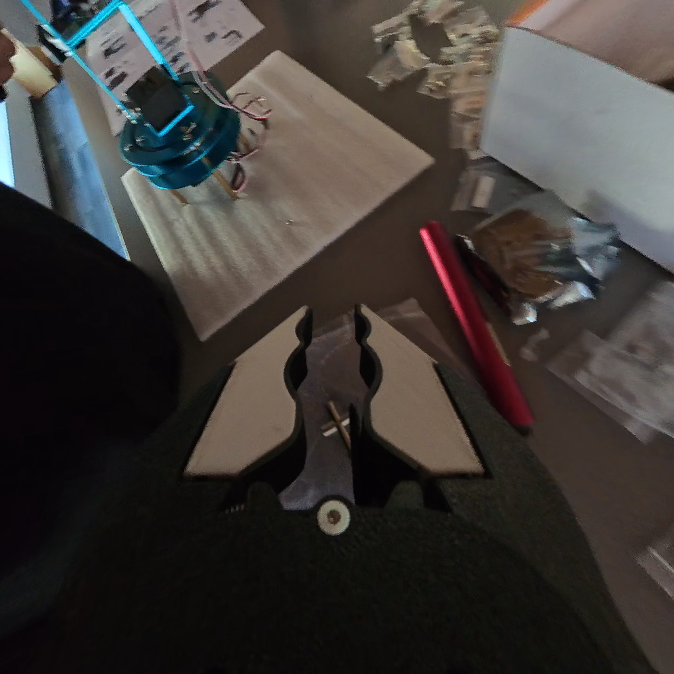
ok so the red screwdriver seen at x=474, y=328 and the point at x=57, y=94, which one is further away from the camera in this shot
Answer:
the point at x=57, y=94
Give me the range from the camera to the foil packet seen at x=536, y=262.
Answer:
19.2 cm
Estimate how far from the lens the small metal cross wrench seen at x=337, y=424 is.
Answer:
20.9 cm
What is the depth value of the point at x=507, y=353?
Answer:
19.9 cm
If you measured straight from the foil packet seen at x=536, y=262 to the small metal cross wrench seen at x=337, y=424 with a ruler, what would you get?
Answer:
17.9 cm
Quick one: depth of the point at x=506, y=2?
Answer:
30.7 cm
